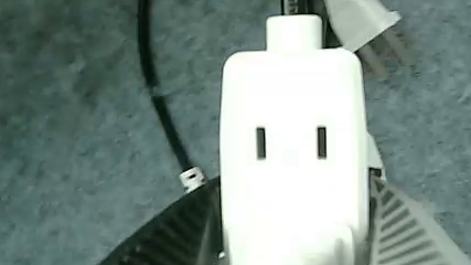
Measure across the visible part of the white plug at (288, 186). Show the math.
True size ~ 3.1 cm
Edge pixels: (222, 183), (367, 190)
Size in the image = sqrt((367 - 222)**2 + (190 - 183)**2) = 145 px
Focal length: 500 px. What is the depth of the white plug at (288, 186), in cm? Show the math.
Depth = focal length * true size / size in the image = 500 * 3.1 / 145 = 10.7 cm
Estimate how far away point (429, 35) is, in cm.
19.2
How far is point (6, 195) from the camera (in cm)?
23.8
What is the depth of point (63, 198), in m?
0.233
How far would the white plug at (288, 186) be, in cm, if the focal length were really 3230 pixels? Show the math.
Depth = focal length * true size / size in the image = 3230 * 3.1 / 145 = 69.1 cm
